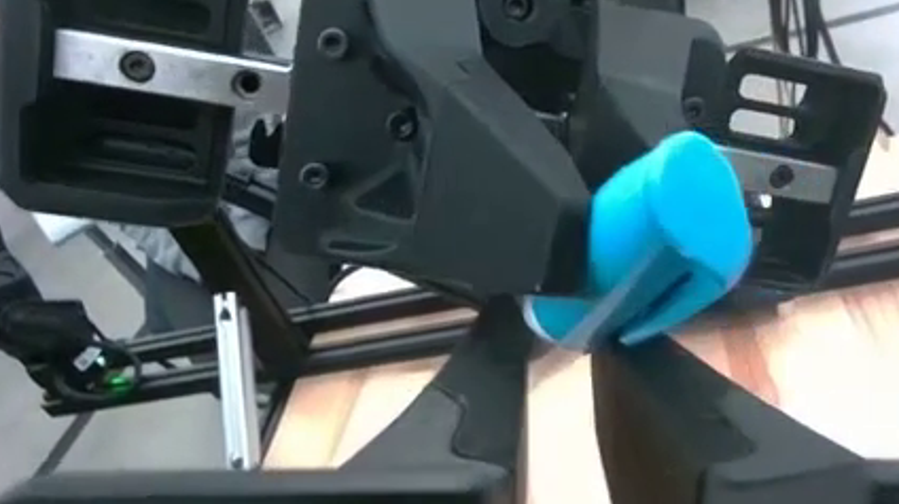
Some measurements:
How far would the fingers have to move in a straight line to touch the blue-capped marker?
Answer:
approximately 5.1 centimetres
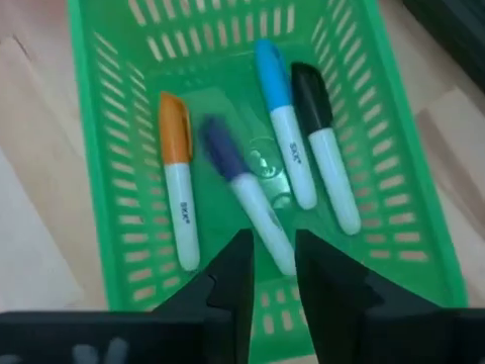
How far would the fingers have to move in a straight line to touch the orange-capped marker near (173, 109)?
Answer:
approximately 9.0 centimetres
